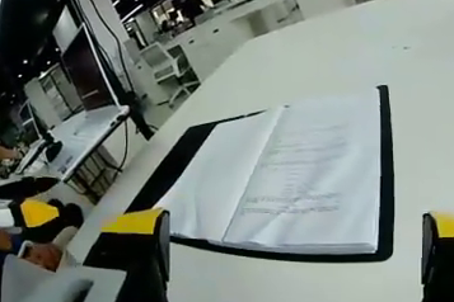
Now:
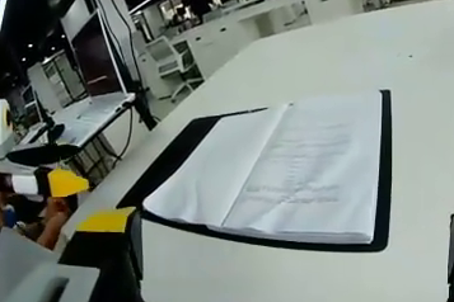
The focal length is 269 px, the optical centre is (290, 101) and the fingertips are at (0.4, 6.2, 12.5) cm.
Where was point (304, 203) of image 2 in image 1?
[304, 213]
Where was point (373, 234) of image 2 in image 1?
[377, 243]
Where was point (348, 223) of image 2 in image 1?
[351, 232]
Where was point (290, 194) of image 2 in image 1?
[290, 204]
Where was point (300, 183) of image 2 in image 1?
[300, 191]
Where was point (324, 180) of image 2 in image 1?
[324, 187]
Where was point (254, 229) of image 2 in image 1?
[255, 242]
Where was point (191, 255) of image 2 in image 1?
[193, 271]
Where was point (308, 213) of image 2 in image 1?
[309, 224]
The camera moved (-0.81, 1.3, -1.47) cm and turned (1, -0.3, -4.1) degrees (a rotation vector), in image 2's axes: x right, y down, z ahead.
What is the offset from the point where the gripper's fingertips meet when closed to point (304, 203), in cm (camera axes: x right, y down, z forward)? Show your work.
Match in image 1: (304, 213)
Lens distortion: too large to triangulate
Estimated depth ≈ 29.5 cm
Right of the camera ≈ 1.6 cm
Down from the camera ≈ 11.9 cm
From the fingertips = (right, down, depth) - fingertips = (1.6, 11.9, 29.5) - (0.4, 6.2, 12.5) = (1.2, 5.7, 17.0) cm
Between the fingers? no
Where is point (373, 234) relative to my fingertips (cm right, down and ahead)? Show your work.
Match in image 1: (377, 243)
Lens distortion: too large to triangulate
Estimated depth ≈ 23.1 cm
Right of the camera ≈ 8.0 cm
Down from the camera ≈ 13.0 cm
From the fingertips = (right, down, depth) - fingertips = (8.0, 13.0, 23.1) - (0.4, 6.2, 12.5) = (7.6, 6.8, 10.6) cm
Between the fingers? no
